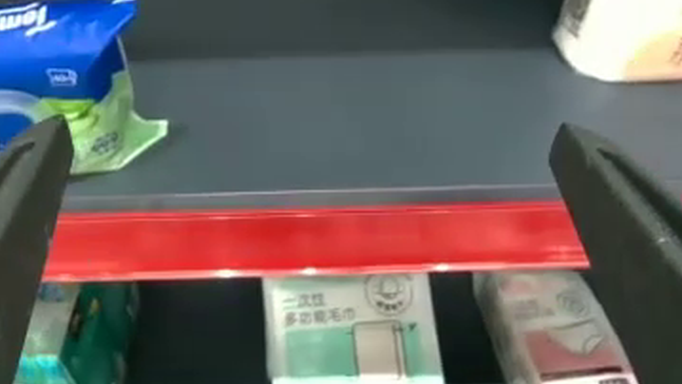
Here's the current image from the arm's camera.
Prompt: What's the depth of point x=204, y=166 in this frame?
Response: Estimated at 36.4 centimetres.

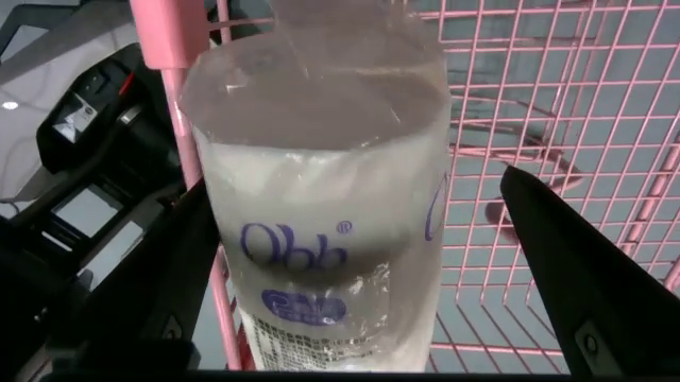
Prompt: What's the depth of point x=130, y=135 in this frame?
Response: Estimated at 65.5 centimetres.

